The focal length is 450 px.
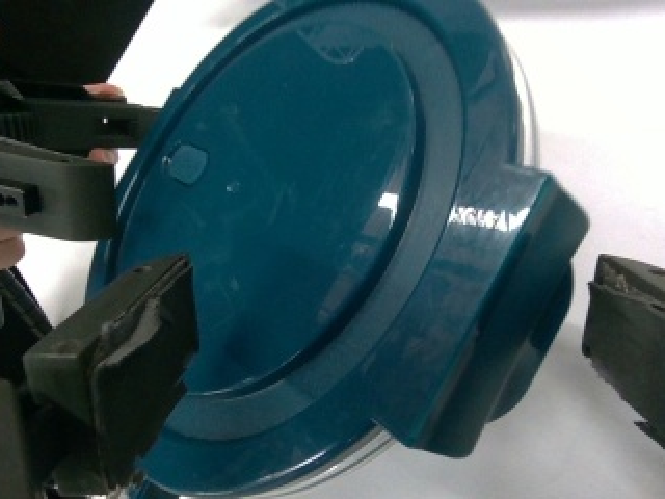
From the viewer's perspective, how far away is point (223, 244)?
0.385 feet

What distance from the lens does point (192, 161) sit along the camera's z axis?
0.468 ft

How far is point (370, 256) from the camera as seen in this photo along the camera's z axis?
8.7 cm

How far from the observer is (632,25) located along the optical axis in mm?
145

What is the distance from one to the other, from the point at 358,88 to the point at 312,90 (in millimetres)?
16

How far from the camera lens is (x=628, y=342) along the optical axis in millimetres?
74

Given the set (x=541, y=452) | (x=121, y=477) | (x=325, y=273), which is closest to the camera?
(x=121, y=477)

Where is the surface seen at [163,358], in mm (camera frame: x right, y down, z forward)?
(-28, 18, 75)

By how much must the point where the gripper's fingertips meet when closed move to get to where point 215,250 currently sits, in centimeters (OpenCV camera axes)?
(-4.3, -0.6, 0.3)

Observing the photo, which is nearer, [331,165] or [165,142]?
[331,165]

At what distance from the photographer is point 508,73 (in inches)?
3.27

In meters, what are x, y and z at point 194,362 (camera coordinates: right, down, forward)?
(-0.030, 0.024, 0.098)

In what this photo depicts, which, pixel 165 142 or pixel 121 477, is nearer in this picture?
pixel 121 477

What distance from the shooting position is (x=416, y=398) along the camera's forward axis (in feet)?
0.239

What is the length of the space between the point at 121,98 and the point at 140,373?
7.68 inches

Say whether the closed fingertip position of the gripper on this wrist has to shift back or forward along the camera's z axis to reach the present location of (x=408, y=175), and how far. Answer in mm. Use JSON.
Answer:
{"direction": "back", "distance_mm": 24}

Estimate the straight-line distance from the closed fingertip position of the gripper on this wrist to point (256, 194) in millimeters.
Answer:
39

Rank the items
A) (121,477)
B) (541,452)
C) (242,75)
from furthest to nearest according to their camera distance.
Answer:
1. (242,75)
2. (541,452)
3. (121,477)

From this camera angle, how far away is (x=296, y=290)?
0.320ft

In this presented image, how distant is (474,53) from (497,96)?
13 millimetres

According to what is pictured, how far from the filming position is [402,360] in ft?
0.253

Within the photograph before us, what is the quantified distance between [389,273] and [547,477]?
3.11 inches

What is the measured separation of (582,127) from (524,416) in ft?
0.306

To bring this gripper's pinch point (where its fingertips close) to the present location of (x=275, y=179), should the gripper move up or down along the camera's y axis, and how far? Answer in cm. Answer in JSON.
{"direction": "up", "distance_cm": 2.4}

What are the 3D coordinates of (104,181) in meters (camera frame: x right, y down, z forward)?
(-0.062, -0.018, 0.125)

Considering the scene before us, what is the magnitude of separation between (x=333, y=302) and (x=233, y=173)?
0.185 ft
